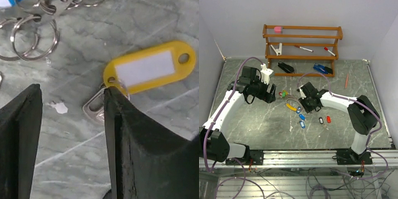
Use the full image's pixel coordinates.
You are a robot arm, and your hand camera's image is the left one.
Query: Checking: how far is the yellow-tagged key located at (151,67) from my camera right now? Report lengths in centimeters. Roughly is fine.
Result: 16cm from the camera.
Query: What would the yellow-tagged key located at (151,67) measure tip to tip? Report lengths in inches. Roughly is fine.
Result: It's about 2in long.
